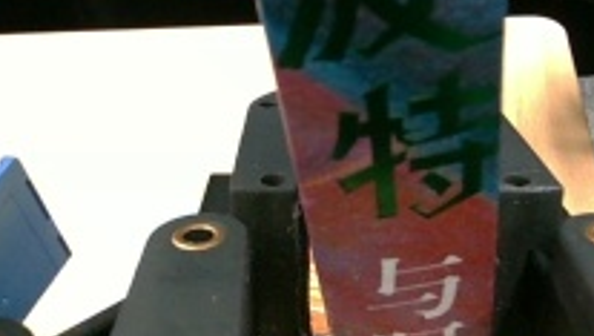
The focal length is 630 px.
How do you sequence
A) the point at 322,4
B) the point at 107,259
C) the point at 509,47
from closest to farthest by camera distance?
the point at 322,4 → the point at 107,259 → the point at 509,47

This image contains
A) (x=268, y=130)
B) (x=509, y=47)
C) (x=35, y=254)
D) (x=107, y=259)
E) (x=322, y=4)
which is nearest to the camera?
(x=322, y=4)

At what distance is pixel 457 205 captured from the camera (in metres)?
0.069

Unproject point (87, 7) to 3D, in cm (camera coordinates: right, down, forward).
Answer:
(-45.6, -35.1, 137.2)

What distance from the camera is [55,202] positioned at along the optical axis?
0.393m

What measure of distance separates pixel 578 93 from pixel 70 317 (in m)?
0.328

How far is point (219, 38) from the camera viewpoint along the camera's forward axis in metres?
0.527

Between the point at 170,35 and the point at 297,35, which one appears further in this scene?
the point at 170,35

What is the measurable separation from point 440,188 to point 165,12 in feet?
4.398

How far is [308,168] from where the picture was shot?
66 mm

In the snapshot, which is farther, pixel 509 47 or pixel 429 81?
pixel 509 47

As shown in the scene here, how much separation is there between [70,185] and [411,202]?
371 mm

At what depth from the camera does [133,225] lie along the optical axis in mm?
367

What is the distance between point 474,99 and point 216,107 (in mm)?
397

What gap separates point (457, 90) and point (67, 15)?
4.917 ft

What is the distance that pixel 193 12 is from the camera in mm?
1305

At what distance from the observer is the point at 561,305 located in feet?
0.255

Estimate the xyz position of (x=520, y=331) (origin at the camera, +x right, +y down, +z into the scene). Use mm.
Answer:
(33, 24, 89)

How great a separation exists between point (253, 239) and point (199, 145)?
0.337 meters

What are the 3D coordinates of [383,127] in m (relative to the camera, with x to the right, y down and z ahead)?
(0.009, -0.004, 0.063)

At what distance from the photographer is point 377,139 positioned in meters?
0.064

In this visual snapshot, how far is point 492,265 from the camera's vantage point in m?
0.075

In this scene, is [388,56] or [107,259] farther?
[107,259]
